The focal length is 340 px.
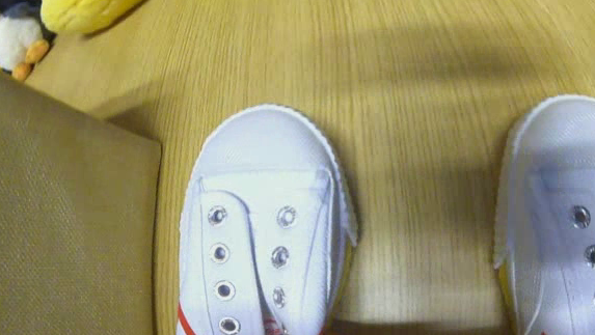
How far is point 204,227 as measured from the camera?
14.7 cm

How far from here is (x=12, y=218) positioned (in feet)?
0.39

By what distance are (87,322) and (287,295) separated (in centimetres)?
12.0

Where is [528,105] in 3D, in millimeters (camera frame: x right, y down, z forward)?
(131, -45, 161)

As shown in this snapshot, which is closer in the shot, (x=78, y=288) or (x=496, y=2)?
(x=78, y=288)

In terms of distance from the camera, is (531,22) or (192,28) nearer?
(531,22)

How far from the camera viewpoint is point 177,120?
24.6cm

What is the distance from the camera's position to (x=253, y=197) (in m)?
0.15

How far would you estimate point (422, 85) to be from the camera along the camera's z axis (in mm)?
188

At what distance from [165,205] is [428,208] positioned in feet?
0.55

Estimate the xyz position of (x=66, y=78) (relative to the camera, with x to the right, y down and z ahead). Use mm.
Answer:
(-303, -145, 364)

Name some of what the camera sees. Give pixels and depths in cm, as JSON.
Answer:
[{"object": "storage box", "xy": [32, 271], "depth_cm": 12.1}]

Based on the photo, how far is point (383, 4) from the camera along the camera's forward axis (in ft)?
0.72

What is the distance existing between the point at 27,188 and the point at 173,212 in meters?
0.10

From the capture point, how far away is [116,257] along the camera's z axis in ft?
0.58

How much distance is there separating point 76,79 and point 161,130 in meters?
0.22

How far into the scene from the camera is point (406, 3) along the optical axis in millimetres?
215

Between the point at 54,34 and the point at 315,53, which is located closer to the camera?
the point at 315,53
